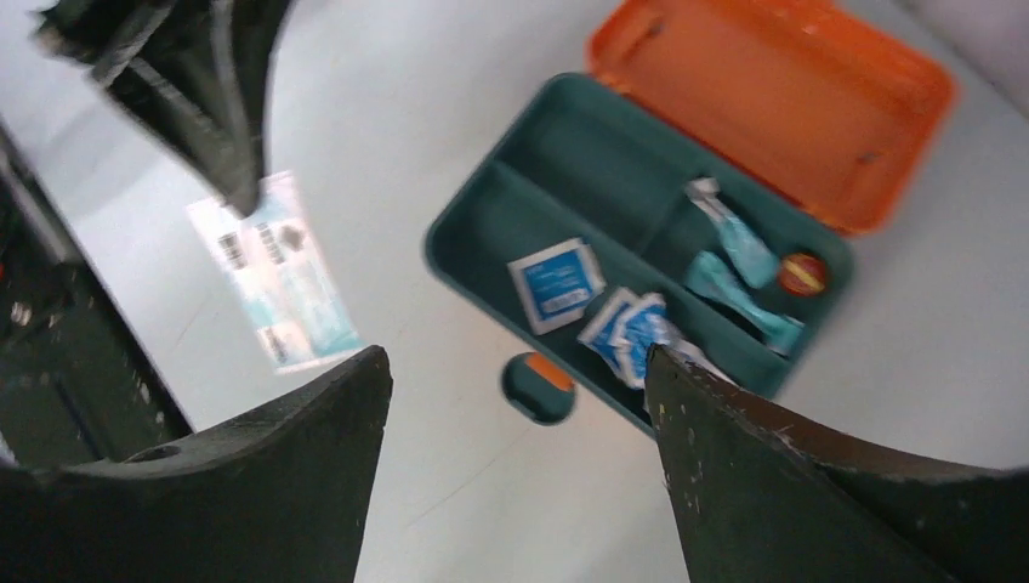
Q1. For a two-finger grasp, how wide is the sachets? (in centimeters)
A1. 5.3

Q2. Estimate the camera's range to the sachets. (in centimeters)
A2. 32.5

